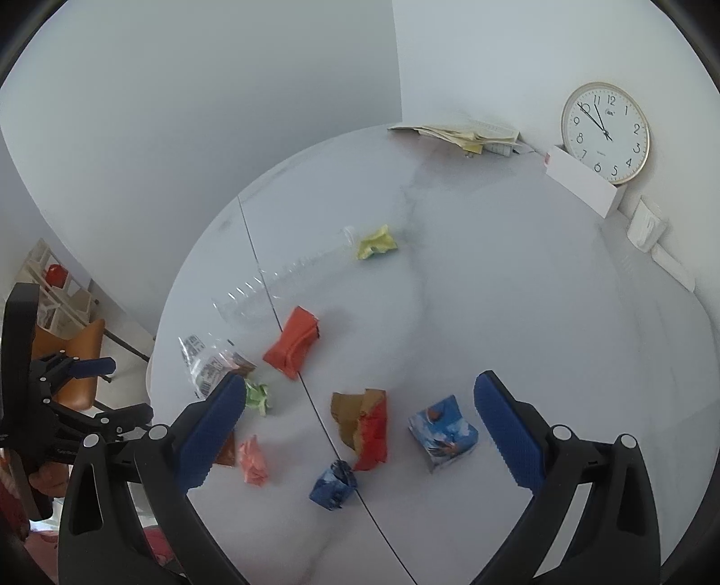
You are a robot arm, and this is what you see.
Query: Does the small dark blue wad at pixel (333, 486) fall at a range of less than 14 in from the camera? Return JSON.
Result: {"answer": true}
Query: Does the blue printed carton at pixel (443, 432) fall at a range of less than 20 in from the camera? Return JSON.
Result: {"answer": true}
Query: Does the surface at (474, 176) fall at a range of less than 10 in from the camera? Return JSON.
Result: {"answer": false}
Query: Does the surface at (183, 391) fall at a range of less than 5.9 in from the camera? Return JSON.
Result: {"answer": false}
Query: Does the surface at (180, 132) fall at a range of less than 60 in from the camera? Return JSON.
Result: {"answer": true}
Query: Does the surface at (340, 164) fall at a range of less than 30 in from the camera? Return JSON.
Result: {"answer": true}
